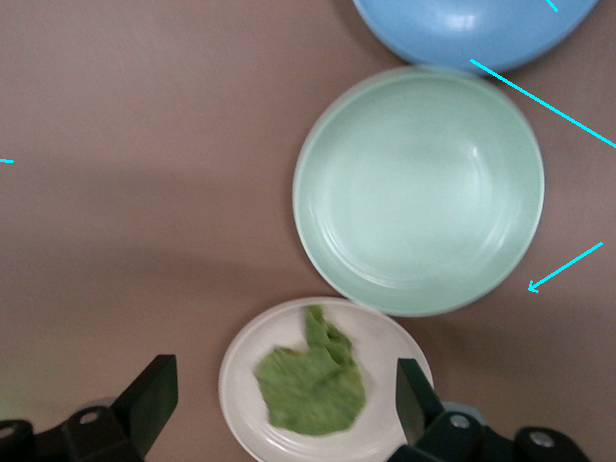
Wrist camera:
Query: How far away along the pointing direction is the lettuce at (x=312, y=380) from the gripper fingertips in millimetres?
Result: Approx. 174 millimeters
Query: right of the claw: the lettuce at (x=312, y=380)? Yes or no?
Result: Yes
